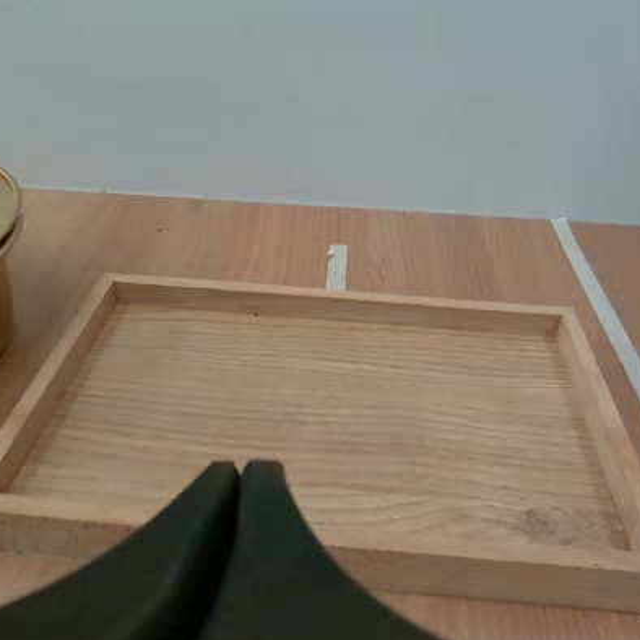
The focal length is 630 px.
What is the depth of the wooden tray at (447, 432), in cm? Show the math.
Actual size: about 26.0 cm
Edges: (14, 410), (638, 463)
Apparent size = sqrt((638 - 14)^2 + (463 - 410)^2) = 626 px
Distance = focal length * actual size / apparent size = 630 * 26.0 / 626 = 26.2 cm
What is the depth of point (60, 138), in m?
0.47
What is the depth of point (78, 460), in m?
0.27
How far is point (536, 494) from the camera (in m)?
0.26
